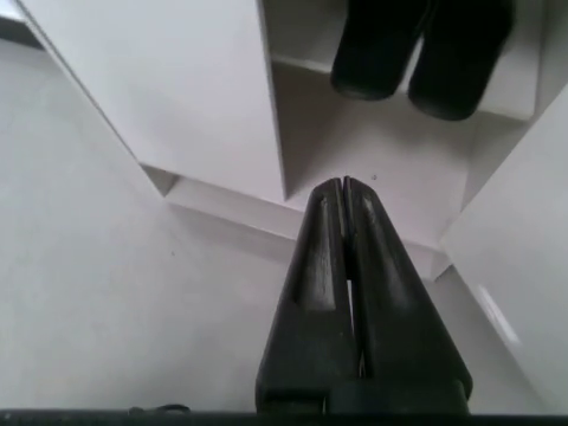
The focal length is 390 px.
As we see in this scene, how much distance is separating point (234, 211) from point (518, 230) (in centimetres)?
58.5

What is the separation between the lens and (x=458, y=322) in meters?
0.713

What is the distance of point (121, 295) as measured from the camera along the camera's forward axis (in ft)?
2.715

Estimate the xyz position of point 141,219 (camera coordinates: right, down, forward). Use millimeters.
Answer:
(-324, 14, 913)

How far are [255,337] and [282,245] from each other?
0.187 metres

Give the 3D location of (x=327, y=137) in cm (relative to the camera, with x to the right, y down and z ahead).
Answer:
(8.2, -14.2, 72.3)

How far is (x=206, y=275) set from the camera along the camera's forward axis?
819 mm

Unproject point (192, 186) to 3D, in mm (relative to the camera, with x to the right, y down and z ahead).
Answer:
(-208, -61, 902)

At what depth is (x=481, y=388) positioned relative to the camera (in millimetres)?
653

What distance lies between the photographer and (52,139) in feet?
3.518

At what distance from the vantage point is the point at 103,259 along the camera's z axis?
0.873 metres

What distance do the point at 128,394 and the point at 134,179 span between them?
0.484 m

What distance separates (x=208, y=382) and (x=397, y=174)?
51.7 centimetres

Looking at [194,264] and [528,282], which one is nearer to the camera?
[528,282]

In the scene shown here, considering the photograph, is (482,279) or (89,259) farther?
(89,259)

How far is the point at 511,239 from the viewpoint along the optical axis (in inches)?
15.89

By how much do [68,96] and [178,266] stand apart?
62.7cm

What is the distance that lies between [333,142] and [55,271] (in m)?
0.661

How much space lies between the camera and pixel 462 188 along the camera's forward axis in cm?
66.5

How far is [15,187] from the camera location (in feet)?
3.326

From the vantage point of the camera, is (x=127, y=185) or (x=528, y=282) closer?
(x=528, y=282)
